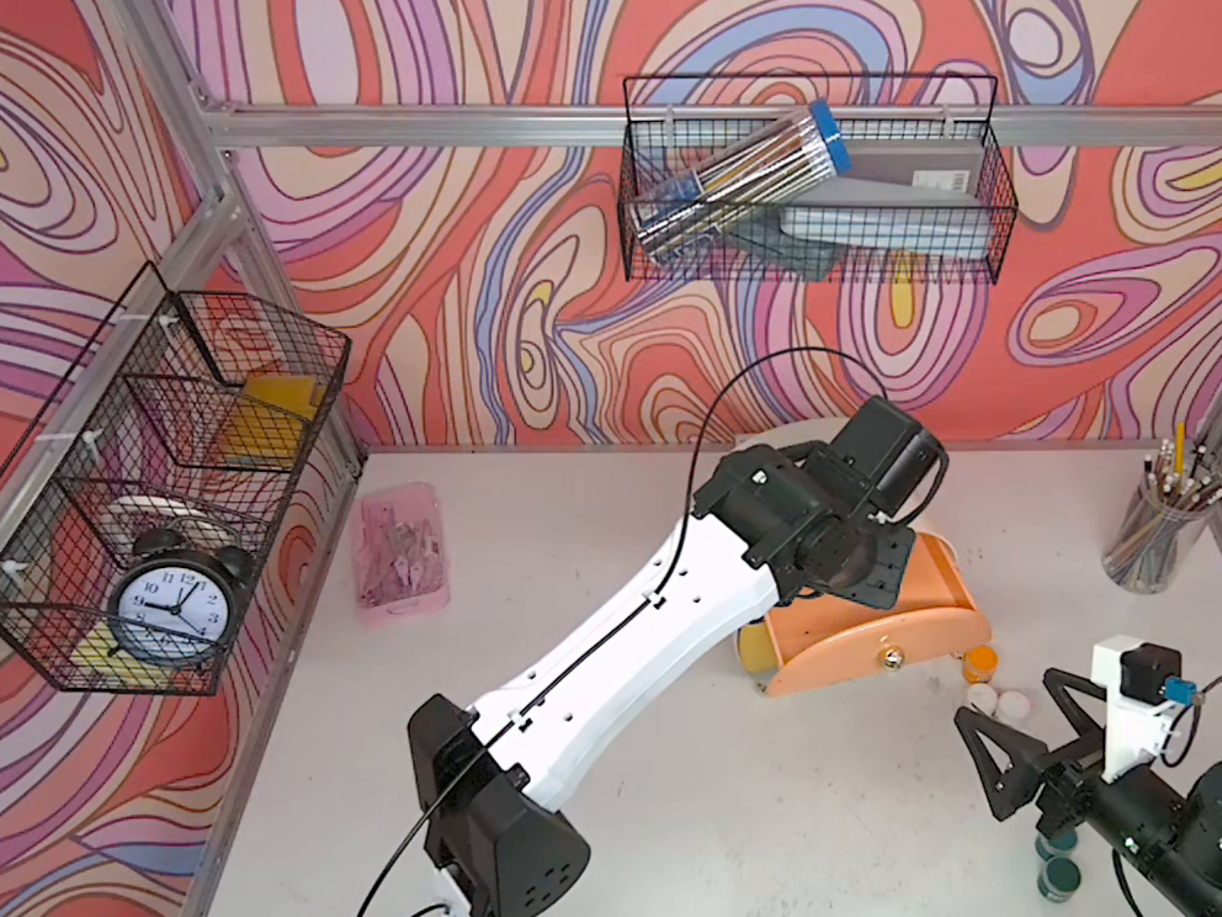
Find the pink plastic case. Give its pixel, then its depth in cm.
(398, 557), 109.1 cm
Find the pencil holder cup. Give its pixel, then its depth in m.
(1180, 483), 0.969 m
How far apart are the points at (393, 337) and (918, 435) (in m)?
0.798
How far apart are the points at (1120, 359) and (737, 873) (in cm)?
79.4
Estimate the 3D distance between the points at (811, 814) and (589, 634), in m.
0.494
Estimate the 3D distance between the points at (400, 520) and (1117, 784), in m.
0.883
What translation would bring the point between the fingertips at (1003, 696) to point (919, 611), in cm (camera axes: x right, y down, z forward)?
-5.2, -6.0, 6.2
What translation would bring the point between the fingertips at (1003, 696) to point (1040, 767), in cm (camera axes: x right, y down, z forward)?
-0.5, 2.8, -10.2
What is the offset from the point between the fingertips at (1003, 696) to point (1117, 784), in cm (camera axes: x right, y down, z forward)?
5.0, 4.2, -9.1
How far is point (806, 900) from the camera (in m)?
0.854
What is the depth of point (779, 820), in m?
0.911
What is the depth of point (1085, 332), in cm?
113.4
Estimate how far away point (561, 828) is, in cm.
48.4
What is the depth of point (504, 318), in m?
1.112
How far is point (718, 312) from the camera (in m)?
1.113
